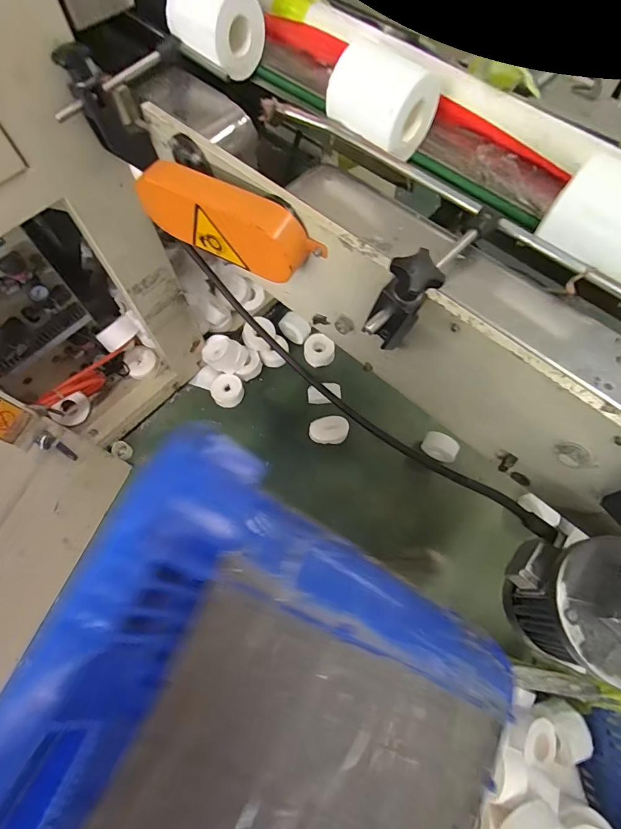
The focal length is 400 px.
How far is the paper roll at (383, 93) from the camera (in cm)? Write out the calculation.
Opposite edges: (334, 67), (432, 123)
Physical size ~ 14.6 cm
Apparent size = sqrt((432 - 334)**2 + (123 - 67)**2) = 113 px
Depth = focal length * physical size / apparent size = 400 * 14.6 / 113 = 51.7 cm
